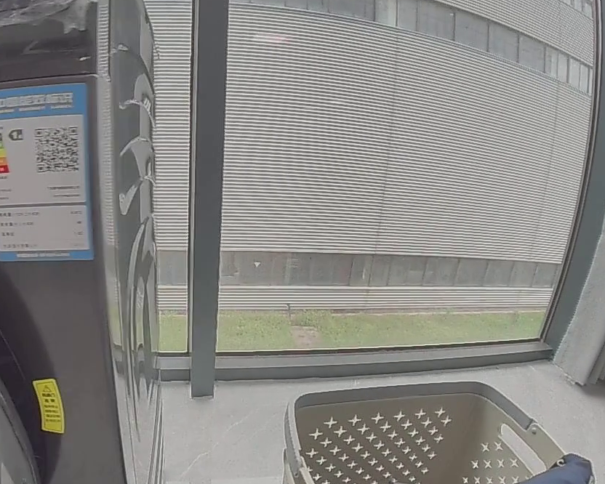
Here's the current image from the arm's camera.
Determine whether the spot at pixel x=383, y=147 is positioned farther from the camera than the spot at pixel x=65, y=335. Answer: Yes
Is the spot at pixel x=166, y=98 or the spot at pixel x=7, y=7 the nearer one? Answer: That's the spot at pixel x=7, y=7.
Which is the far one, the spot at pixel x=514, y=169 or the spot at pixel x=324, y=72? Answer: Farther: the spot at pixel x=514, y=169
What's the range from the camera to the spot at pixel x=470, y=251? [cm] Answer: I'd estimate 133.4 cm.
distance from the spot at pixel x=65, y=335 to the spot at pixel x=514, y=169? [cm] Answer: Straight line: 145.8 cm.
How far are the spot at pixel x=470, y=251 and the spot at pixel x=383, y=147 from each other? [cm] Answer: Close to 50.1 cm.
